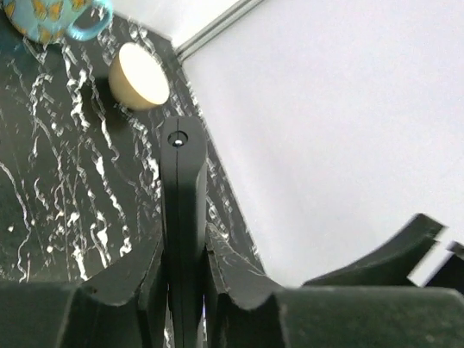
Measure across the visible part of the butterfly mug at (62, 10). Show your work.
True size ~ 14.7 cm
Opposite edges: (4, 10), (112, 10)
Size in the image = 112 - 4 = 108 px
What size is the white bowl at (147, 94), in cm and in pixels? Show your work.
True size ~ 10.3 cm
Opposite edges: (119, 51), (152, 106)
Size in the image = sqrt((152 - 119)**2 + (106 - 51)**2) = 64 px
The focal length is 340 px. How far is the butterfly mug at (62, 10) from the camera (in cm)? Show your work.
Distance = focal length * true size / size in the image = 340 * 14.7 / 108 = 46.3 cm
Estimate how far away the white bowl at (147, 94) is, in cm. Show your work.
Distance = focal length * true size / size in the image = 340 * 10.3 / 64 = 54.7 cm
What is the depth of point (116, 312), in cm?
4.7
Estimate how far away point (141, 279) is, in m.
0.084
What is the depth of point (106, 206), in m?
0.479
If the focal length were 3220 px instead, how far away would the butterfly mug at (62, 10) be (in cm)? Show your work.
Distance = focal length * true size / size in the image = 3220 * 14.7 / 108 = 438.3 cm
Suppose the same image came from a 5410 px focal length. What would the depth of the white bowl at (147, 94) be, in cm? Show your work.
Distance = focal length * true size / size in the image = 5410 * 10.3 / 64 = 870.7 cm
